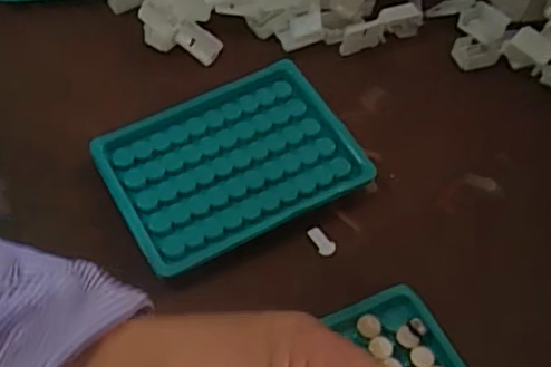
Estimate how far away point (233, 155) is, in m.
0.371
